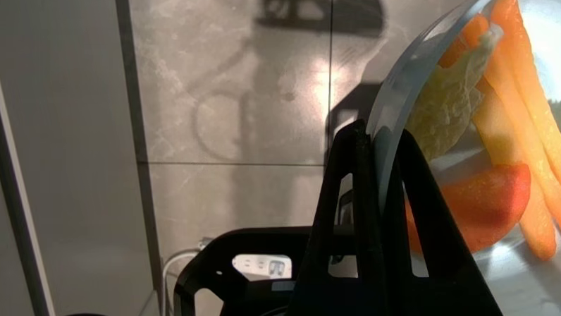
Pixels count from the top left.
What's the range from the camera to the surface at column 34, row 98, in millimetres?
560mm.
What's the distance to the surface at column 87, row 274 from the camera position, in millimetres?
I'd say 695mm.
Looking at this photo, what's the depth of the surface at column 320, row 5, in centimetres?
Looks like 83.3cm.
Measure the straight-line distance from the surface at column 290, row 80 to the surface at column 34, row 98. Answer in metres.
I'd say 0.453m.
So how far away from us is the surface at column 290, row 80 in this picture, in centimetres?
About 89.0cm from the camera.
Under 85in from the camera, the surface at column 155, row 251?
yes
